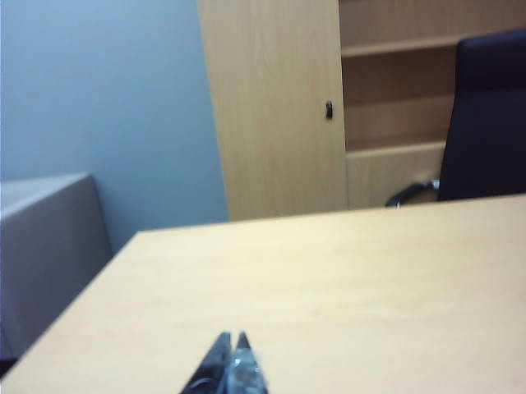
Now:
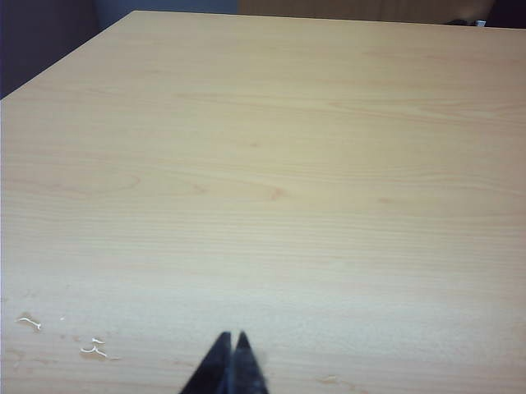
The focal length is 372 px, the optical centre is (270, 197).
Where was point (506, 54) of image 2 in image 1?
[454, 233]
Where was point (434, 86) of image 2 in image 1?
[397, 281]
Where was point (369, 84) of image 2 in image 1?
[341, 287]
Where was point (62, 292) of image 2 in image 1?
out of view
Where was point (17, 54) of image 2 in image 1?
[29, 266]
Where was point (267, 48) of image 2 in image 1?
[252, 257]
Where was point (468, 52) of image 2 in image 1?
[421, 236]
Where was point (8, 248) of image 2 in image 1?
out of view
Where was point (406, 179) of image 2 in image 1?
out of view
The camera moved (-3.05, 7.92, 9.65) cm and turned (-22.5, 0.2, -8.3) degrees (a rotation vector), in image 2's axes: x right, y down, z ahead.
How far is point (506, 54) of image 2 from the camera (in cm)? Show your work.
In image 1: (454, 233)
Lens distortion: small
With the camera's turn undone = (454, 233) rotated by (22.5, -0.2, 8.3) degrees = (461, 112)
Parallax in y = 112 - 54 = 58 px
Pixels from centre = 112 - 197 = -85 px
Depth = (focal length · move down - pixels from centre · move ahead) / parallax = (372 · 7.92 - (-85) · 9.65) / 58 = (2946.24 - (-820.25)) / 58 = 3766.49 / 58 = 64.9 cm
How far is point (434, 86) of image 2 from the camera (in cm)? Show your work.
In image 1: (397, 281)
Lens distortion: small
With the camera's turn undone = (397, 281) rotated by (22.5, -0.2, 8.3) degrees = (390, 151)
Parallax in y = 151 - 86 = 65 px
Pixels from centre = 151 - 197 = -46 px
Depth = (focal length · move down - pixels from centre · move ahead) / parallax = (372 · 7.92 - (-46) · 9.65) / 65 = (2946.24 - (-443.9)) / 65 = 3390.14 / 65 = 52.2 cm
